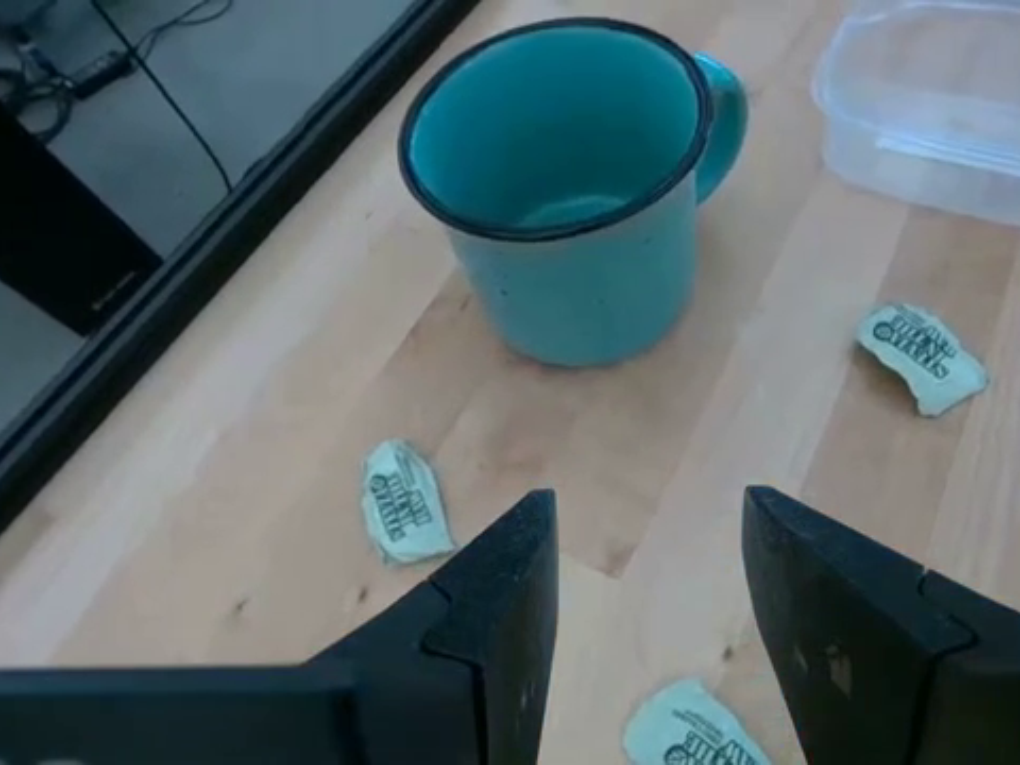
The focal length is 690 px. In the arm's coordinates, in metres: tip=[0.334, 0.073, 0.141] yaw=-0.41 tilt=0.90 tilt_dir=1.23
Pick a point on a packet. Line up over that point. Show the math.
Packet: pixel (693, 729)
Where the gripper would land: (654, 670)
Error right in the image: about 0.012 m
Error up in the image: about -0.019 m
Image right, in the arm's axes = (cos(yaw), sin(yaw)) = (cos(-0.41), sin(-0.41)) = (0.917, -0.399)
Image up, in the arm's axes = (-sin(yaw), cos(yaw)) = (0.399, 0.917)
Move = error right * image right + error up * image up = 0.012 * (0.917, -0.399) + (-0.019) * (0.399, 0.917) = (0.003, -0.022) m
Goal = tip + move = (0.334, 0.073) + (0.003, -0.022) = (0.337, 0.051) m
Distance to move = sqrt(0.003^2 + (-0.022)^2) = 0.022 m
Lined up to begin with (within 0.02 m)? 0.022 >= 0.02, so no
